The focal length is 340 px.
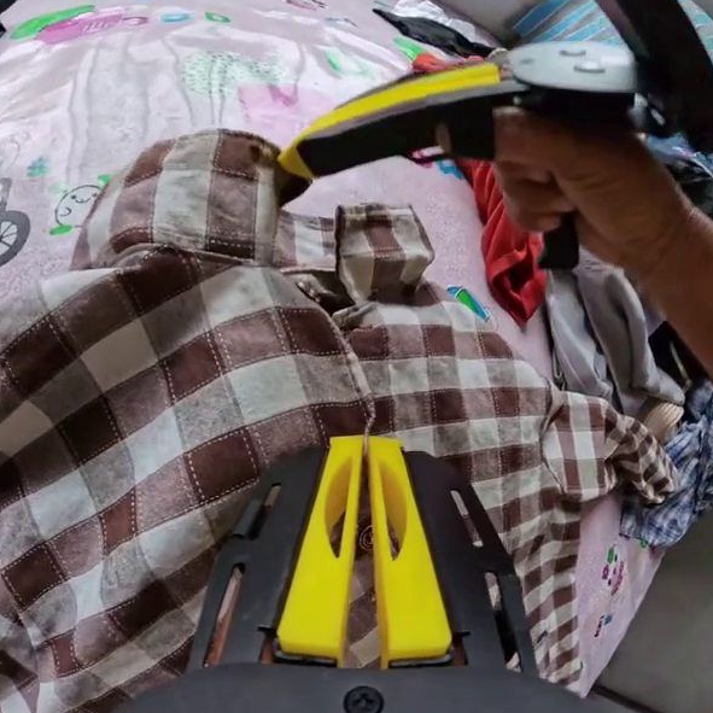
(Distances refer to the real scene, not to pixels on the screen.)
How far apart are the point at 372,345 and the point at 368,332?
11mm

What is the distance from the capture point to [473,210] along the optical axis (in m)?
0.44

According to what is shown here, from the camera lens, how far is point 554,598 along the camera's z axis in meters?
0.31

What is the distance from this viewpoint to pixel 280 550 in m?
0.07

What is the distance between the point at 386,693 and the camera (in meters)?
0.04

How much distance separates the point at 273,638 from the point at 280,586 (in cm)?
1.2

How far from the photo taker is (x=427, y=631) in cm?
5.1

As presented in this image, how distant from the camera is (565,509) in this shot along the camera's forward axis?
12.55 inches

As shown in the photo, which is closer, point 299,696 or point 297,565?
point 299,696

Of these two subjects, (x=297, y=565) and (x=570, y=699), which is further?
(x=297, y=565)

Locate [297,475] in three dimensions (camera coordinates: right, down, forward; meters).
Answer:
(-0.018, 0.035, 0.096)

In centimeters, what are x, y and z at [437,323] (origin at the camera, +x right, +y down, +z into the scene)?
(6.7, -2.9, 28.3)

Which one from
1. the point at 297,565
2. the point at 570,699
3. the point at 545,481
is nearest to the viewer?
the point at 570,699

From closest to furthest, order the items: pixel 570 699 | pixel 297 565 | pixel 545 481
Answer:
1. pixel 570 699
2. pixel 297 565
3. pixel 545 481

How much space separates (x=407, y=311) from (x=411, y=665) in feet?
0.81

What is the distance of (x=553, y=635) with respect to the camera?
0.946ft

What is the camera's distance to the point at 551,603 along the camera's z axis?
0.30 m

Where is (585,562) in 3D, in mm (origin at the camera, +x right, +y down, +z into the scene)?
(347, 279, 367)

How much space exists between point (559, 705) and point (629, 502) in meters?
0.67

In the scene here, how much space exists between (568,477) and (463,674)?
36.2cm

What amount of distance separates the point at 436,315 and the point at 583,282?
307 millimetres

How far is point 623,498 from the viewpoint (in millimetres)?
467
